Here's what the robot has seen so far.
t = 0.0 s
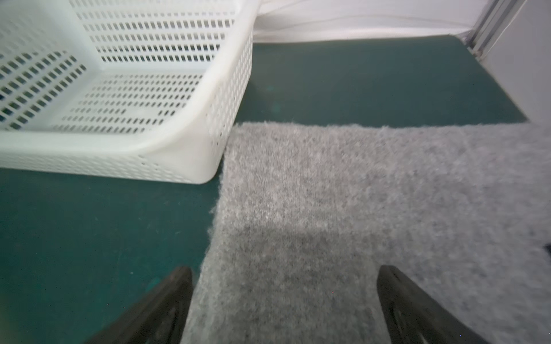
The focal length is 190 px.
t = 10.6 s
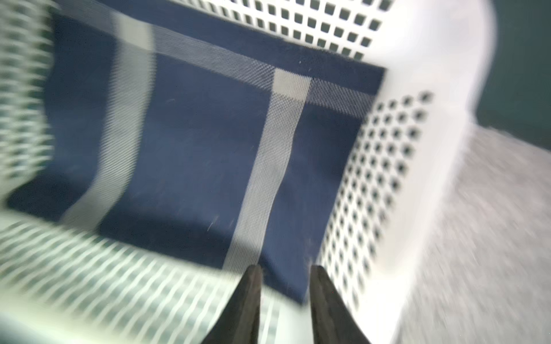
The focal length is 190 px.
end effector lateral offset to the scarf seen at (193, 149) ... left 8.6 cm
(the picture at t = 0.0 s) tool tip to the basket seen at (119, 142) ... 12.2 cm
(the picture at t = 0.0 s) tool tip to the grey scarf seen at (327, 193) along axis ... 7.6 cm
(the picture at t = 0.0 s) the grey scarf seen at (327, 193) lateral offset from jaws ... right 3.8 cm
